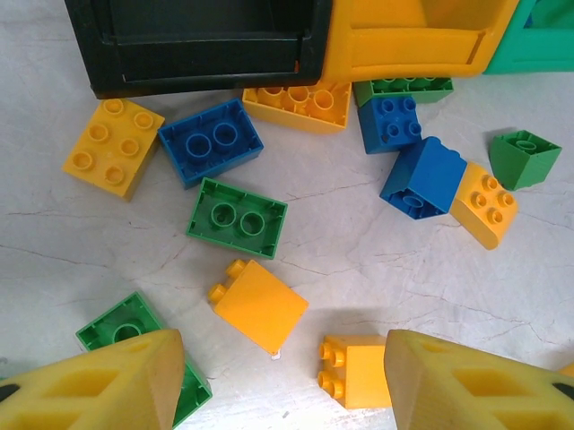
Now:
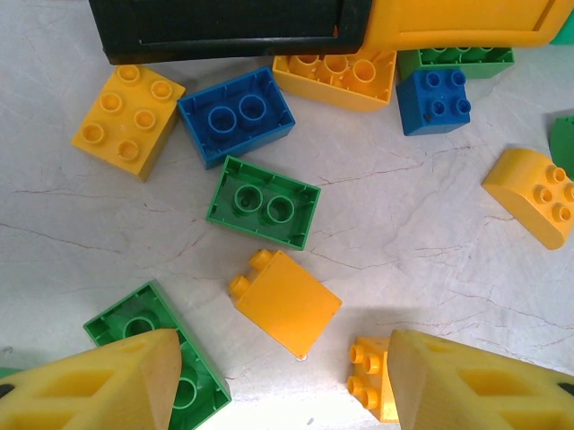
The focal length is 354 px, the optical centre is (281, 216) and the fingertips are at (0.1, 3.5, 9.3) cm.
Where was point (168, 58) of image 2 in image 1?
[149, 93]
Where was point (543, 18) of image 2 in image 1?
[473, 53]
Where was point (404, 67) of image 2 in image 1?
[361, 95]
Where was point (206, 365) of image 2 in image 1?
[190, 367]
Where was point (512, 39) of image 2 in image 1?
[450, 71]
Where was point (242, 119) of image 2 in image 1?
[216, 144]
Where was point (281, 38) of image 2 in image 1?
[248, 74]
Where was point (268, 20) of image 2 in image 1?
[237, 59]
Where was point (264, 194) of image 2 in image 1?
[237, 210]
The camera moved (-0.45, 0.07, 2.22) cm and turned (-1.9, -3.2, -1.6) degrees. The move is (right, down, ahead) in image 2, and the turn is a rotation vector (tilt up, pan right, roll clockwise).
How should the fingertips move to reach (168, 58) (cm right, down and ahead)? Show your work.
Match in image 1: (149, 93)
Lens distortion: small
With the camera's turn undone = (149, 93) rotated by (1.9, 3.2, 1.6) degrees = (173, 79)
Shift in y = 79 − 58 = 21 px
Pixels from centre = 79 − 216 = -137 px
Depth = (focal length × move down − pixels from centre × move ahead) ÷ shift = (354 × 0.07 − (-137) × 2.22) ÷ 21 = (24.78 − (-304.14)) ÷ 21 = 328.92 ÷ 21 = 15.7 cm
Right of the camera = (x − centre x) × depth ÷ focal length = (168 − 281) × 15.7 ÷ 354 = -5.0 cm
Down from the camera = (y − centre y) × depth ÷ focal length = (58 − 216) × 15.7 ÷ 354 = -7.0 cm
Offset = (right, down, depth) − fingertips = (-5.0, -7.0, 15.7) − (0.1, 3.5, 9.3) = (-5.1, -10.5, 6.4) cm
Between the fingers? no
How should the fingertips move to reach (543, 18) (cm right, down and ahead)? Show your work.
Match in image 1: (473, 53)
Lens distortion: small
With the camera's turn undone = (473, 53) rotated by (1.9, 3.2, 1.6) degrees = (508, 39)
Shift in x = 508 − 543 = -35 px
Pixels from centre = 508 − 281 = 227 px
Depth = (focal length × move right − pixels from centre × move ahead) ÷ shift = (354 × (-0.45) − 227 × 2.22) ÷ (-35) = (-159.3 − 503.94) ÷ (-35) = -663.24 ÷ (-35) = 18.9 cm
Right of the camera ≈ 14.1 cm
Down from the camera ≈ -10.7 cm
Offset = (right, down, depth) − fingertips = (14.1, -10.7, 18.9) − (0.1, 3.5, 9.3) = (14.0, -14.2, 9.6) cm
Between the fingers? no
